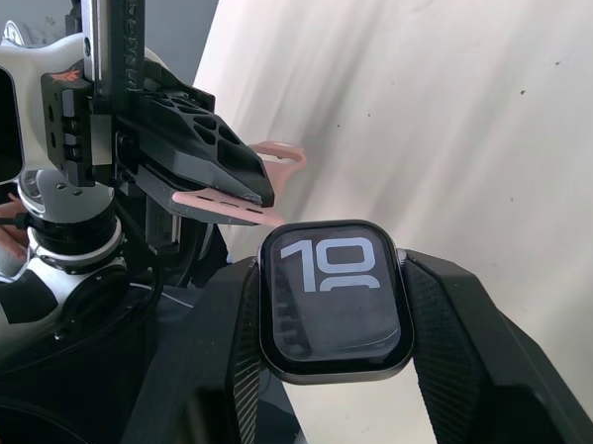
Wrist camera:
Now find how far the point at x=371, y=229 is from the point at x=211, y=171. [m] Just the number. 0.046
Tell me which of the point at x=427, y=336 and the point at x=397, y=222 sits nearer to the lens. point at x=427, y=336
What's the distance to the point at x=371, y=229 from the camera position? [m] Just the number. 0.096
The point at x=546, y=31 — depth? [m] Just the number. 0.141
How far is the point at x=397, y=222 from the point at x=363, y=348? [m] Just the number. 0.110
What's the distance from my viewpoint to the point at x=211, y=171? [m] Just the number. 0.108
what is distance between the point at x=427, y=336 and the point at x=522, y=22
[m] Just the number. 0.135
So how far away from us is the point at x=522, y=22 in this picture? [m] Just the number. 0.150
